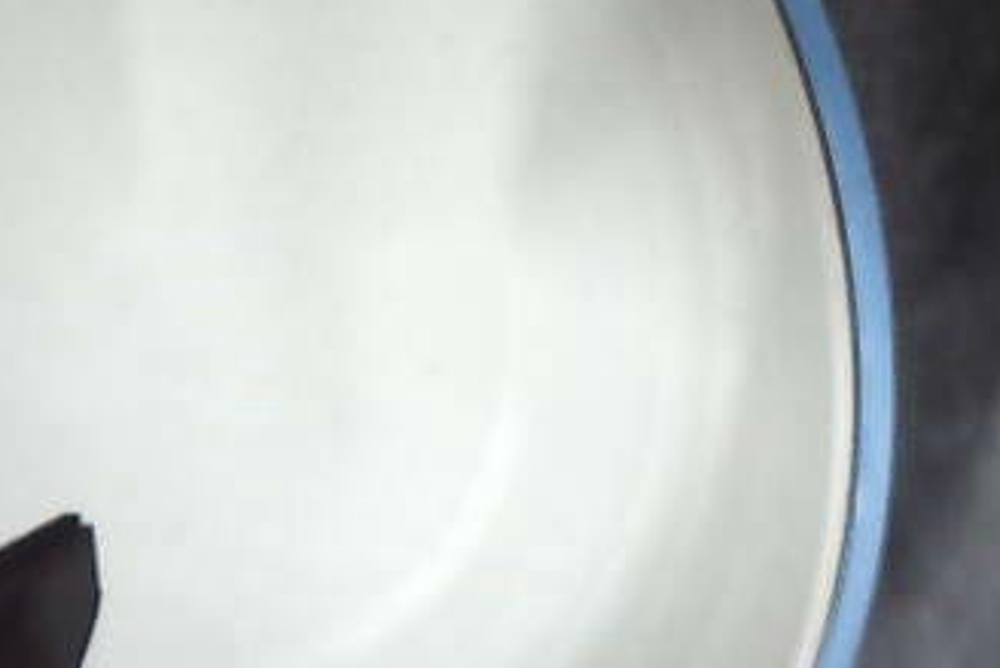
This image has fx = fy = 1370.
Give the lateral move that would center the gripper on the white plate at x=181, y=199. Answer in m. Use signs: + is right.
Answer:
-0.057
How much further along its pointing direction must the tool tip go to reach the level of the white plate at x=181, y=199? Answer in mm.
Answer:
69
